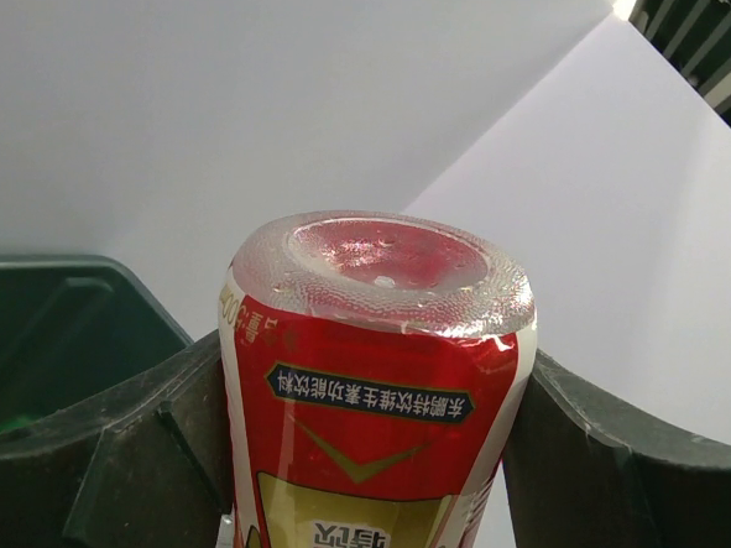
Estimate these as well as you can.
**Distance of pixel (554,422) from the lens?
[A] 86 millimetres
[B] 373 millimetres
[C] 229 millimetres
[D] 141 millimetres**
A

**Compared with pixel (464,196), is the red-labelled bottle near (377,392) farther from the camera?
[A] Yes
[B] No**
B

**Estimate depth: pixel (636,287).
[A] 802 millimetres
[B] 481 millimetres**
A

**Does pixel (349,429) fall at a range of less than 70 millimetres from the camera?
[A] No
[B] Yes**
A

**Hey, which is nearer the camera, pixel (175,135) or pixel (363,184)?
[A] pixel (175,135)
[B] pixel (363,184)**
A

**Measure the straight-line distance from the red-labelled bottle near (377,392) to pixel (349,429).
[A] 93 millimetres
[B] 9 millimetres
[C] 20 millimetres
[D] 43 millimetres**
B

